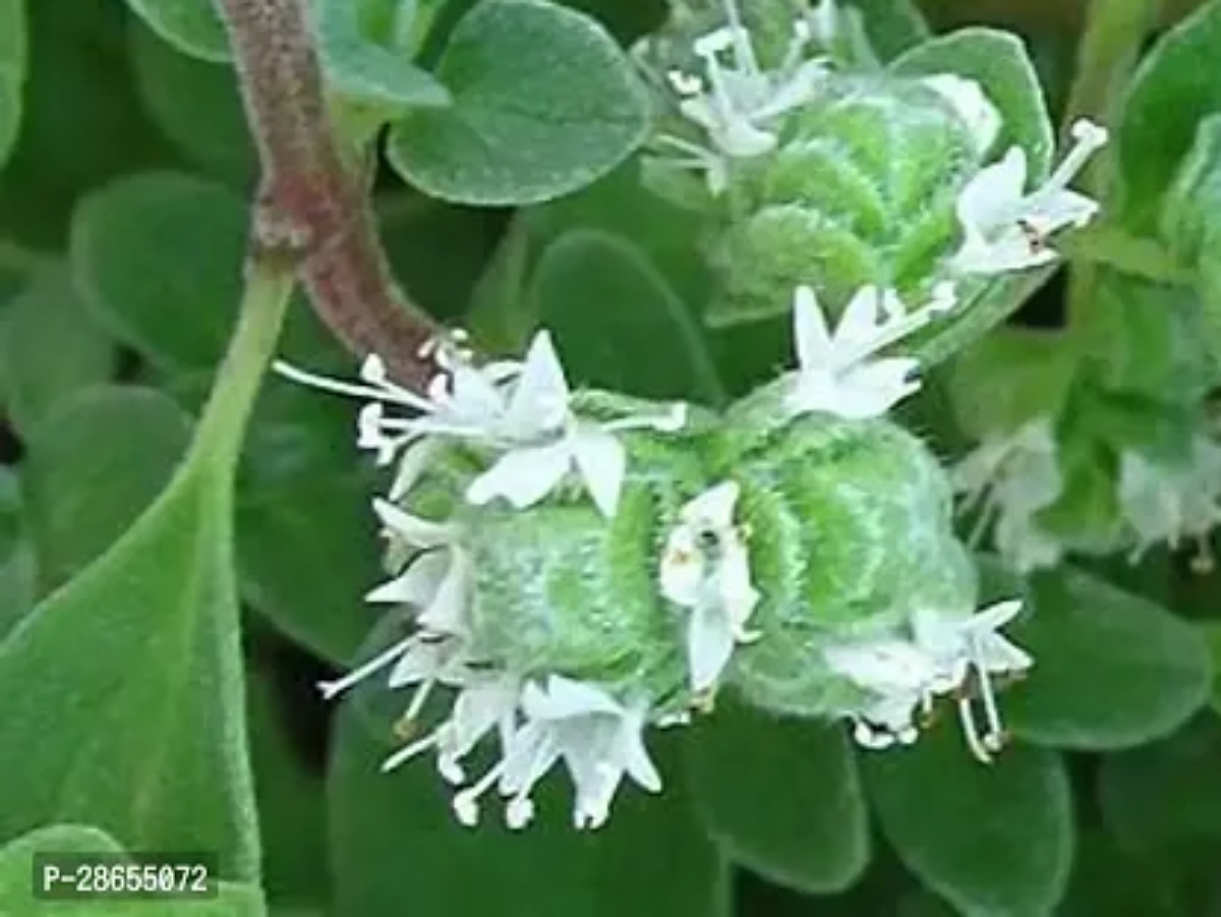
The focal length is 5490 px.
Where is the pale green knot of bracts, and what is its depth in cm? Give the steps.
Pixel: (659, 558)
Edges: (370, 594), (948, 529)
Size in the image = sqrt((948 - 370)^2 + (594 - 529)^2) = 582 px
Actual size: about 1.2 cm
Depth = focal length * actual size / size in the image = 5490 * 1.2 / 582 = 11.3 cm
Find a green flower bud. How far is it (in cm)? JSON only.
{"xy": [847, 199], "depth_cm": 11.8}
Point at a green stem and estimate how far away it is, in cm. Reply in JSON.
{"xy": [243, 364], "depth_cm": 12.5}
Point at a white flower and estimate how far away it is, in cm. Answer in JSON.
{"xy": [494, 426], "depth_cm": 11.6}
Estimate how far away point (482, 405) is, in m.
0.116
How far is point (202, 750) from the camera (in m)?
0.125
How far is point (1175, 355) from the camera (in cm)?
13.0
